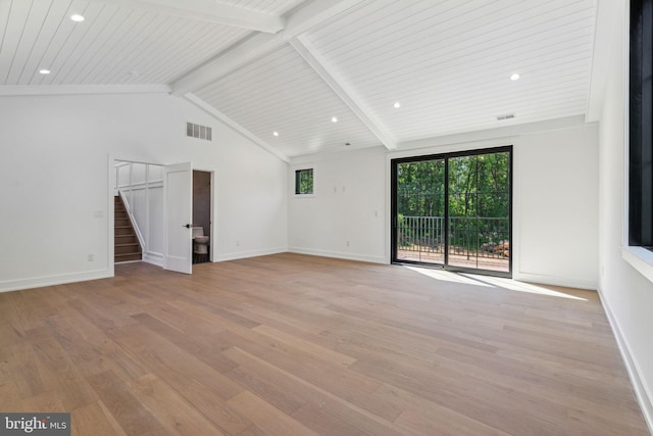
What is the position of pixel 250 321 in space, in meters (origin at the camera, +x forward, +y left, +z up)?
(3.19, 0.78, -1.06)

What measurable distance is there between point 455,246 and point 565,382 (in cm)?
394

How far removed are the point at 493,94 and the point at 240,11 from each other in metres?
3.51

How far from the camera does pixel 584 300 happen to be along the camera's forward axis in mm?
3912

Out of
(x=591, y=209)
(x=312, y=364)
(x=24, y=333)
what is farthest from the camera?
(x=591, y=209)

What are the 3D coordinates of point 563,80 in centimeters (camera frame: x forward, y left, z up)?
(390, -299, 174)

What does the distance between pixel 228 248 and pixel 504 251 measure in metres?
5.64

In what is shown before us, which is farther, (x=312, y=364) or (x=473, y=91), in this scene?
(x=473, y=91)

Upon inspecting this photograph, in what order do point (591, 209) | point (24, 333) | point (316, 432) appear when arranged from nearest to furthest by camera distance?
1. point (316, 432)
2. point (24, 333)
3. point (591, 209)

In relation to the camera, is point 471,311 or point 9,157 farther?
point 9,157

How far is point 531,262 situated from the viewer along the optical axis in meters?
4.93

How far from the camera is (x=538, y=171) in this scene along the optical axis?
4.84 meters

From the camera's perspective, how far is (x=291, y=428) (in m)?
1.60

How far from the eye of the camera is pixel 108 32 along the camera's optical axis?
3.44 meters

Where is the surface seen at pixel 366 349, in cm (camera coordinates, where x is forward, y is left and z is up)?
(253, -33, -108)

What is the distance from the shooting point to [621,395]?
1.90m

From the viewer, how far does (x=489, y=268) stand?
554 centimetres

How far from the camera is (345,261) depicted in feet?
23.0

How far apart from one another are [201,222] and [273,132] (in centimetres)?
302

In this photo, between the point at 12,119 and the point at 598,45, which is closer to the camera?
the point at 598,45

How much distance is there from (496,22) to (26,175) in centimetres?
648

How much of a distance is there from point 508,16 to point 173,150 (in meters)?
5.80

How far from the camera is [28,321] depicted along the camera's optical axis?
3.17m
